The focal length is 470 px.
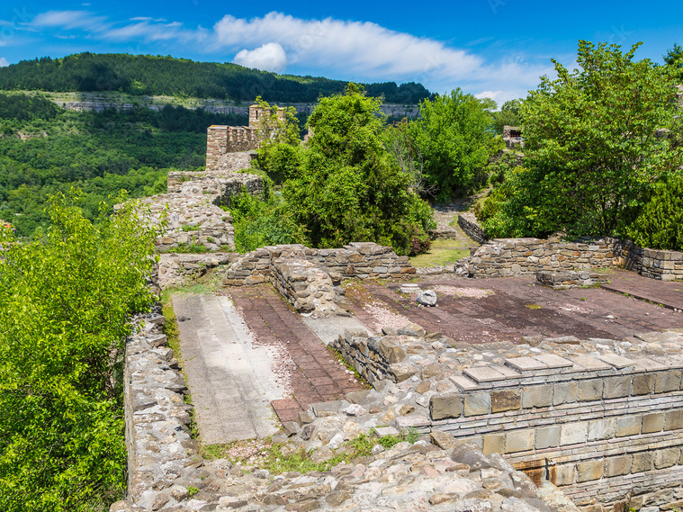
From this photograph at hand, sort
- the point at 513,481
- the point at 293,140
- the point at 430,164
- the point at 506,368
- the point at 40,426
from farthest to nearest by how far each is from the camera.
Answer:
the point at 430,164 > the point at 293,140 > the point at 40,426 > the point at 506,368 > the point at 513,481

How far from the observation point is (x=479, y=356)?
5.64 meters

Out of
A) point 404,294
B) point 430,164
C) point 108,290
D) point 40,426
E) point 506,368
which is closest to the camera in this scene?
point 506,368

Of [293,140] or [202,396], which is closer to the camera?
[202,396]

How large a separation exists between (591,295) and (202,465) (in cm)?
896

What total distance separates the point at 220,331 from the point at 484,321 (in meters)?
4.61

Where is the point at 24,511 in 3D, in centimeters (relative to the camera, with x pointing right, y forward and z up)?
(-406, 604, -327)

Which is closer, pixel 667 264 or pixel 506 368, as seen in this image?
pixel 506 368

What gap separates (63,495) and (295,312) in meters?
4.50

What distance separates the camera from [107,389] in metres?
7.91

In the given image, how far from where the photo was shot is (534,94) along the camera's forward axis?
15.2m

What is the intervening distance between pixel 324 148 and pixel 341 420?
47.4 ft

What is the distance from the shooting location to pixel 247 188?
1805cm

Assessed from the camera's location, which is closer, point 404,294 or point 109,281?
point 109,281

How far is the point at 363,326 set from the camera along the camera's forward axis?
27.6ft

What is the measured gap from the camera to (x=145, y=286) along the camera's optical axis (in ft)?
27.9

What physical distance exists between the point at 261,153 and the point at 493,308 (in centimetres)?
1698

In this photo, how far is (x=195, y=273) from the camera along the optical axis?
1131 centimetres

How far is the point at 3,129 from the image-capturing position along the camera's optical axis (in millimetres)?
73386

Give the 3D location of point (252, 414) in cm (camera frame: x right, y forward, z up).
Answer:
(-103, 548, -182)

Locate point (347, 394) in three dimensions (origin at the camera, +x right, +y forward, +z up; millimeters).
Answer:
(69, 5379, -1561)

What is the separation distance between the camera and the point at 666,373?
17.4 ft

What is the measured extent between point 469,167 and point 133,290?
26444mm
